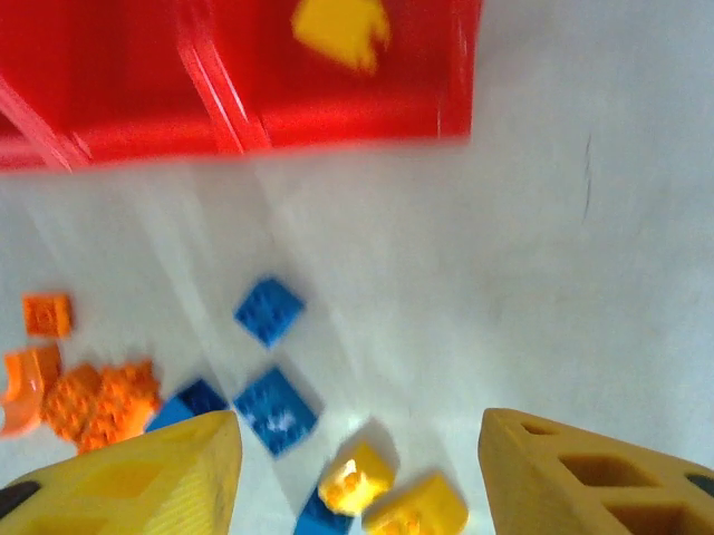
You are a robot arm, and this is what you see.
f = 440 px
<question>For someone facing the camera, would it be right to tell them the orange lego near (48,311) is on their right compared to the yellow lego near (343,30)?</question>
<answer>yes</answer>
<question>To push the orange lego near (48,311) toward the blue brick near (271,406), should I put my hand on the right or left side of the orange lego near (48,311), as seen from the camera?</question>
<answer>left</answer>
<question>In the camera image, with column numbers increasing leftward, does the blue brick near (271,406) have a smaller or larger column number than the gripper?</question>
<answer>larger</answer>
